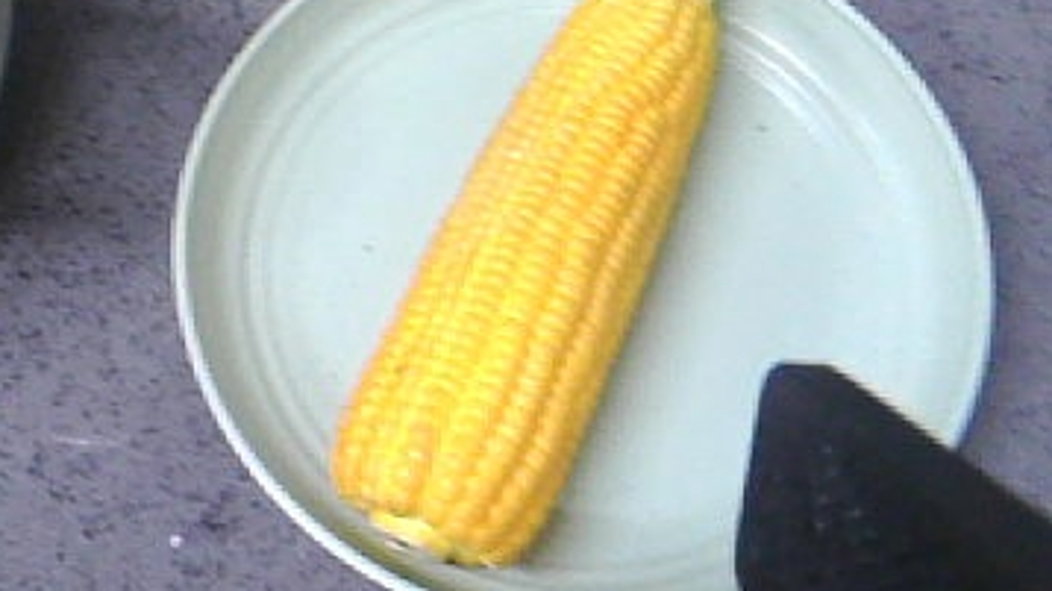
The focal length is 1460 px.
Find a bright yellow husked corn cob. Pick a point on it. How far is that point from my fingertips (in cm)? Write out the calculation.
Where the fingertips would meet: pixel (317, 466), depth ≈ 12.0 cm
Bright yellow husked corn cob: pixel (480, 383), depth ≈ 32.5 cm
Forward = object depth - fingertip depth = 32.5 - 12.0 = 20.5 cm
Right of the fingertips ≈ 3.6 cm
Down from the fingertips ≈ 3.3 cm
Straight-line distance = √(forward² + right² + down²) = √(20.5² + 3.6² + 3.3²) = 21.1 cm
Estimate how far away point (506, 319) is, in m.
0.332
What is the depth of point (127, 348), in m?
0.390
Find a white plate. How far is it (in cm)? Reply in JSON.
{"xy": [827, 242], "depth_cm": 37.2}
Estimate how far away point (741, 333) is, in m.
0.364
